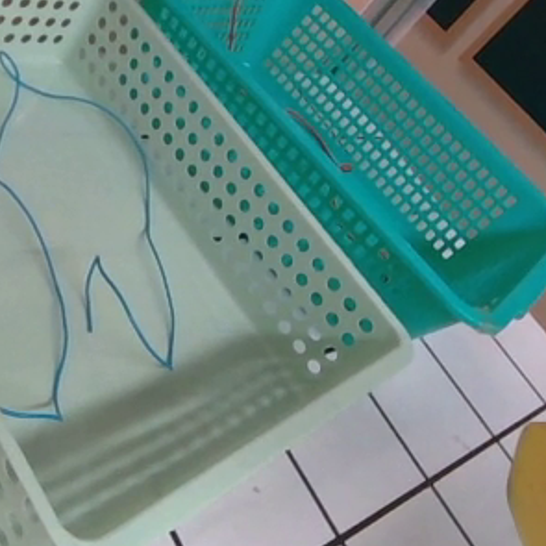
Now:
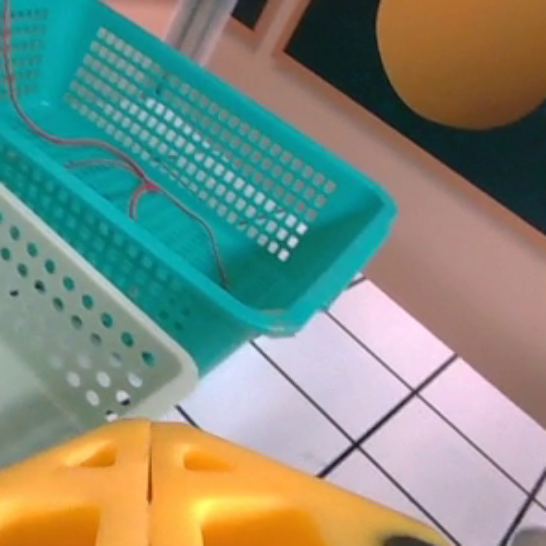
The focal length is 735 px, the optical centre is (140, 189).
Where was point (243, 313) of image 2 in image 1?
[458, 305]
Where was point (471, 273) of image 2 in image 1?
out of view
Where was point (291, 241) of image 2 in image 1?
[458, 242]
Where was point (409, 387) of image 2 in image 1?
[543, 401]
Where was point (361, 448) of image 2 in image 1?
[499, 443]
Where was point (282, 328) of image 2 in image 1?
[490, 326]
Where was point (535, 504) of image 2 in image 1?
out of view
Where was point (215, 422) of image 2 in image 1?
[383, 390]
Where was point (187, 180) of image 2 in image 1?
[368, 165]
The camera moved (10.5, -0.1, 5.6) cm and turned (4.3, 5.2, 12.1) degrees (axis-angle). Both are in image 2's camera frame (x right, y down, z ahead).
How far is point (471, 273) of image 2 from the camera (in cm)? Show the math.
Match in image 1: out of view, so can't triangulate
Depth ≈ 66.1 cm
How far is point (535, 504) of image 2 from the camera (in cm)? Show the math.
Match in image 1: out of view, so can't triangulate
Depth ≈ 50.1 cm
